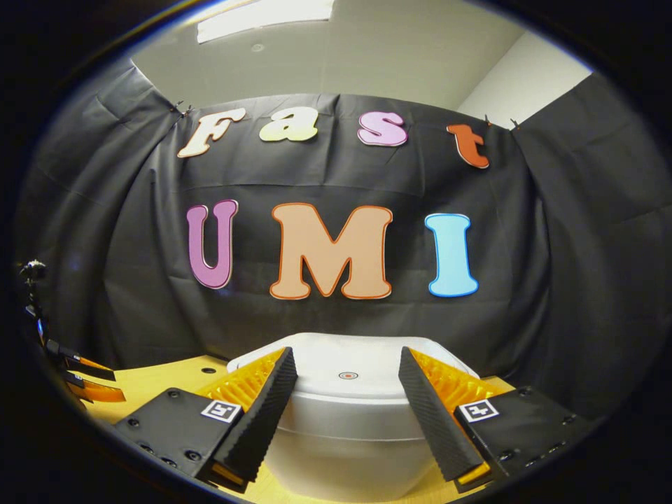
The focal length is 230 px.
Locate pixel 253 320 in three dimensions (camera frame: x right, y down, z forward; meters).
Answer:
(-0.265, 0.243, 0.635)

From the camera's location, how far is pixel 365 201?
2.080 ft

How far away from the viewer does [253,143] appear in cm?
68.3

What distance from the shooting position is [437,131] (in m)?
0.71

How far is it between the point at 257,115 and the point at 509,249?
3.685ft

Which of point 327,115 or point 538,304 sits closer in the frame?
point 538,304

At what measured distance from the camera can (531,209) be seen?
607 millimetres

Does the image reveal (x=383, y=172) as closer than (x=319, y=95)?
Yes

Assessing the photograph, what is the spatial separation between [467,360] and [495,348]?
11.4cm

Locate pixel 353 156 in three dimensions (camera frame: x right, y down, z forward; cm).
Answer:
(5.1, -35.8, 66.8)

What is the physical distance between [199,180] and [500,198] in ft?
3.69

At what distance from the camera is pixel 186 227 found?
2.173ft

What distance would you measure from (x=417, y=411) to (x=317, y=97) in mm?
1097

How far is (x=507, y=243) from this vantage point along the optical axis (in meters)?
0.59

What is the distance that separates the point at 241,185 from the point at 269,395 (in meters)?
0.70

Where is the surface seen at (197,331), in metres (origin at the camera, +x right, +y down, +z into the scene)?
(-0.539, 0.336, 0.682)

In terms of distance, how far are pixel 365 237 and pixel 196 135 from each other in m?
0.90

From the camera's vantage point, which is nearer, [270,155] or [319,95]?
[270,155]

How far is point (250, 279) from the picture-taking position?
0.63 m

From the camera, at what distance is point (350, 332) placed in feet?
2.04

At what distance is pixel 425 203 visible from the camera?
2.135 feet
